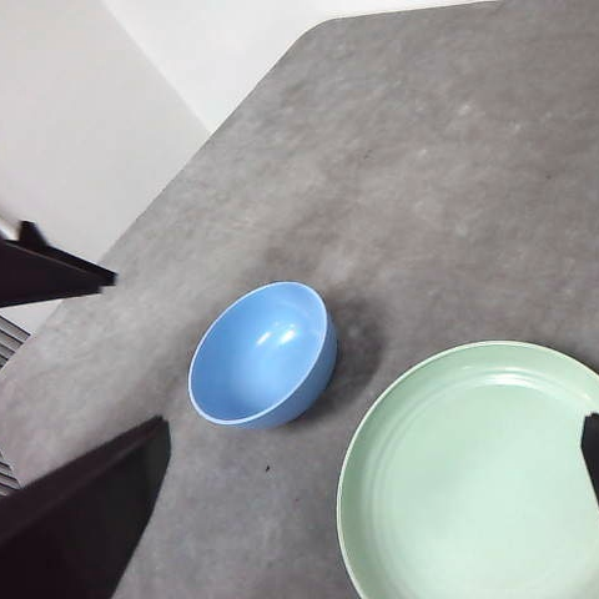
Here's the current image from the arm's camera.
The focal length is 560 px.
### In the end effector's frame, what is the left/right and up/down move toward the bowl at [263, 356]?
0.104m to the left / 0.167m down.

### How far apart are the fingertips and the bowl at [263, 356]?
0.413m.

